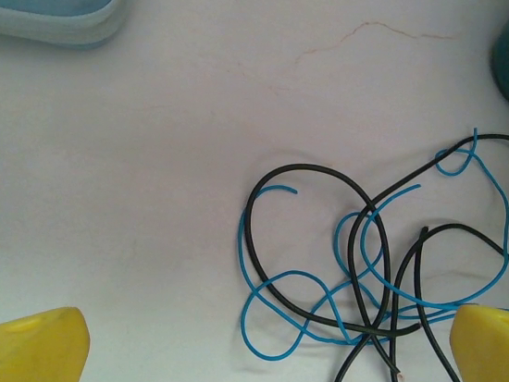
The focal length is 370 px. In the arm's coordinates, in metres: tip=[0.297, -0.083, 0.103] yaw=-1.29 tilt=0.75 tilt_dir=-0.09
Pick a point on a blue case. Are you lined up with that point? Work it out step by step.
Blue case: at (73, 7)
Where the gripper would land if it went straight down: (210, 305)
Error right in the image ≈ -0.067 m
Error up in the image ≈ 0.124 m
Image right, in the arm's axes = (cos(yaw), sin(yaw)) = (cos(-1.29), sin(-1.29)) = (0.277, -0.961)
Image up, in the arm's axes = (-sin(yaw), cos(yaw)) = (0.961, 0.277)
Move = error right * image right + error up * image up = -0.067 * (0.277, -0.961) + 0.124 * (0.961, 0.277) = (0.101, 0.099) m
Target = tip + move = (0.297, -0.083) + (0.101, 0.099) = (0.398, 0.016) m
Length of the move = sqrt(0.101^2 + 0.099^2) = 0.141 m
Lined up (within 0.02 m)? 0.141 >= 0.02, so no
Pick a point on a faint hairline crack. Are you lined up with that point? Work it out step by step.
Faint hairline crack: at (367, 23)
Where the gripper would land if it went straight down: (210, 305)
Error right in the image ≈ 0.099 m
Error up in the image ≈ 0.176 m
Image right, in the arm's axes = (cos(yaw), sin(yaw)) = (cos(-1.29), sin(-1.29)) = (0.277, -0.961)
Image up, in the arm's axes = (-sin(yaw), cos(yaw)) = (0.961, 0.277)
Move = error right * image right + error up * image up = 0.099 * (0.277, -0.961) + 0.176 * (0.961, 0.277) = (0.197, -0.046) m
Target = tip + move = (0.297, -0.083) + (0.197, -0.046) = (0.494, -0.129) m
Length of the move = sqrt(0.197^2 + (-0.046)^2) = 0.202 m
Lined up (within 0.02 m)? 0.202 >= 0.02, so no
